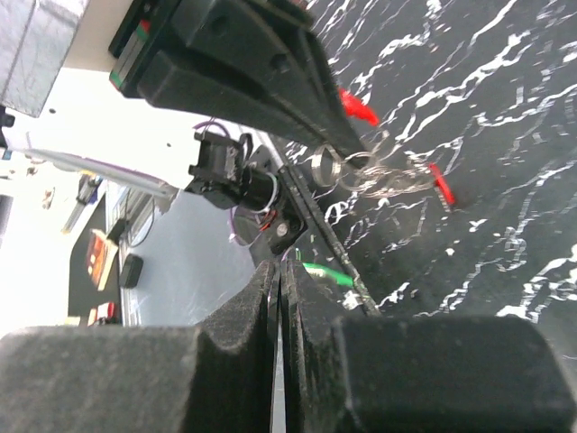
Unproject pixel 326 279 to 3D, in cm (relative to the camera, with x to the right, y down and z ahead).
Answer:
(4.6, 7.3, 43.6)

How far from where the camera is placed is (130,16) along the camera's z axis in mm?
136

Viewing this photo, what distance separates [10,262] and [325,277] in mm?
1574

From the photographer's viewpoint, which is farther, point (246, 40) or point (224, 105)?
point (224, 105)

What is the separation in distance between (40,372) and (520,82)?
408mm

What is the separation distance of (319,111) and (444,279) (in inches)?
9.18

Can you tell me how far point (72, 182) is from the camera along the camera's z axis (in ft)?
4.36

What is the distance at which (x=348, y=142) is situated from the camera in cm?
19.0

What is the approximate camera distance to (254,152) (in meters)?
0.62

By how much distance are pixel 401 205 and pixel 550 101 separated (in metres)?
0.16

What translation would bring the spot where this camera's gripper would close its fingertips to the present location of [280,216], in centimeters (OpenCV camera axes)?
(-0.4, -2.2, 37.3)

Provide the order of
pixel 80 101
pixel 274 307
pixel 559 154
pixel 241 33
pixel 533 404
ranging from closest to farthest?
1. pixel 533 404
2. pixel 274 307
3. pixel 241 33
4. pixel 559 154
5. pixel 80 101

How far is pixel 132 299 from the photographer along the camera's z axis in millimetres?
841

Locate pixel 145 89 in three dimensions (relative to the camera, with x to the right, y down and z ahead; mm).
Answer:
(-59, -53, 144)

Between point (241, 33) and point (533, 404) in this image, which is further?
point (241, 33)

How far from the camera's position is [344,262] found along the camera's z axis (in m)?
0.42

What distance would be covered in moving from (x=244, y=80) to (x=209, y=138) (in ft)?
1.00

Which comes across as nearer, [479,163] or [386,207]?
[479,163]

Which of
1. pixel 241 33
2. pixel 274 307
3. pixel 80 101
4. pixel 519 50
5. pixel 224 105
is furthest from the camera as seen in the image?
pixel 80 101

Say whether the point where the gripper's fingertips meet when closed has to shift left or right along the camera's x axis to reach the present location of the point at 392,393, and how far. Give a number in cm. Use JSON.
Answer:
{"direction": "right", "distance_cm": 1.8}

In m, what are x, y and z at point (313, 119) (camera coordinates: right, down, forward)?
(0.012, -0.050, 0.177)

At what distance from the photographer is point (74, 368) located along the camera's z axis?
3.1 cm

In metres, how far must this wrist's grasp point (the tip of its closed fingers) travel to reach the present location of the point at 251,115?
0.07

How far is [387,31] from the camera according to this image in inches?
18.47

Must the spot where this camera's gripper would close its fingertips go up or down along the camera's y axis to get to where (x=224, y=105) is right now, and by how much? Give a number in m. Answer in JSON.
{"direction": "up", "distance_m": 0.069}

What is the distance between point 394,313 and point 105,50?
328mm

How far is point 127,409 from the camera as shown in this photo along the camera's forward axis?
2.9 centimetres
